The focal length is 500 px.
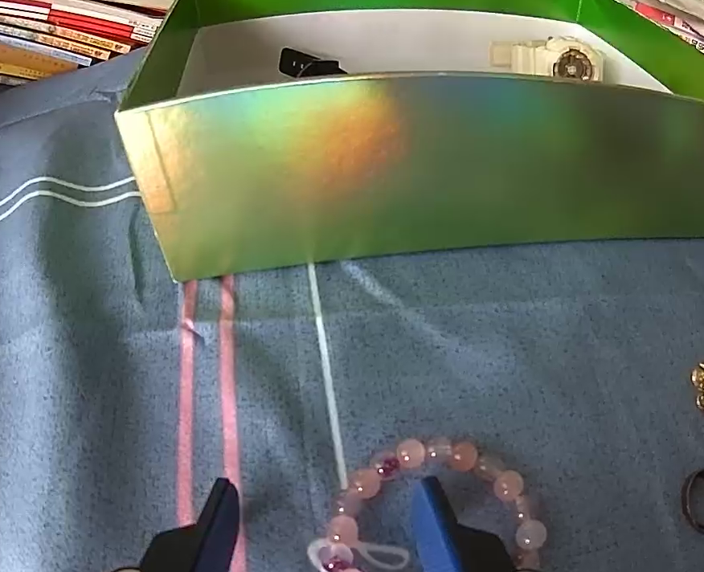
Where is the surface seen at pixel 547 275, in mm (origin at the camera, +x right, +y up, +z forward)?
(74, 6, 179)

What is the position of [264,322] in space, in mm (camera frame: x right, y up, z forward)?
(-29, -12, 164)

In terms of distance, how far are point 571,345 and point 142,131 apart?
151 mm

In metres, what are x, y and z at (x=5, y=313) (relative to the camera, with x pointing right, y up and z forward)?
(-0.143, -0.006, 0.168)

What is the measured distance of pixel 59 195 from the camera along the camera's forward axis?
0.706 feet

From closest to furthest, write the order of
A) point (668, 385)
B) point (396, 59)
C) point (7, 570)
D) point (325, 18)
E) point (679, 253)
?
point (7, 570), point (668, 385), point (679, 253), point (325, 18), point (396, 59)

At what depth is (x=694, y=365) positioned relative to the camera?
0.494 feet

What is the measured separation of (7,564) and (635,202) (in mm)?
257

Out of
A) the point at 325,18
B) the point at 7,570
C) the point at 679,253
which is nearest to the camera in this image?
the point at 7,570

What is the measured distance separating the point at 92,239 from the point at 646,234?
24.4 cm

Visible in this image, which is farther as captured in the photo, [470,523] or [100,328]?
[100,328]

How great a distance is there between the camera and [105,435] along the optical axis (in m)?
0.132

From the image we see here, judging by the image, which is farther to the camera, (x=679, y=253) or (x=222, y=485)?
(x=679, y=253)

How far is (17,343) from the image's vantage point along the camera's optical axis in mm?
156

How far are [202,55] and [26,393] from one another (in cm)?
22.3

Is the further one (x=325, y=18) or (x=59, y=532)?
(x=325, y=18)

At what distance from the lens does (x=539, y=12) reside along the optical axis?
0.301 m

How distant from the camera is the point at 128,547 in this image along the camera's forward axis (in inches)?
4.30

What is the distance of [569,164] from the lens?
0.525 ft

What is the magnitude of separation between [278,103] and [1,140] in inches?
10.90

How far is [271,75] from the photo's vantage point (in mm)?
300

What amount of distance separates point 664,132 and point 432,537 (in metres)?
0.160

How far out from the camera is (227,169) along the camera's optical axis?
143 millimetres
